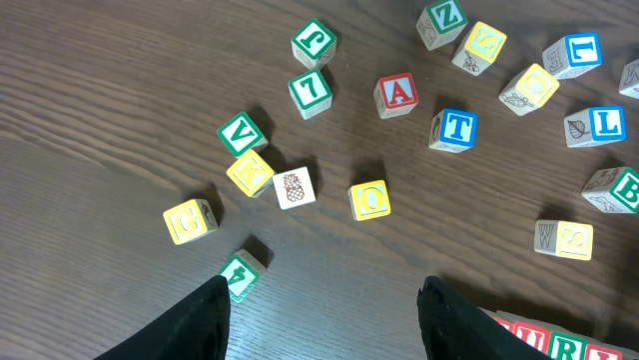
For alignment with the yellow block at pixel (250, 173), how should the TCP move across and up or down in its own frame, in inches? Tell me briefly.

You'd move 2.4in to the left and 1.7in down.

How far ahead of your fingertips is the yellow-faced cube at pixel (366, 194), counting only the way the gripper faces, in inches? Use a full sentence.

Along the tool axis, the yellow-faced cube at pixel (366, 194) sits beyond the tool tip by 6.7in.

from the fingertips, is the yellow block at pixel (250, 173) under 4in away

No

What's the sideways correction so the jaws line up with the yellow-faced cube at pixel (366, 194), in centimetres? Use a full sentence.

In the left-right direction, the yellow-faced cube at pixel (366, 194) is displaced from the claw by 3.8cm to the right.

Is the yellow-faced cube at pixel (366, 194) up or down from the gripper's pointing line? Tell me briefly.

You'd move down.

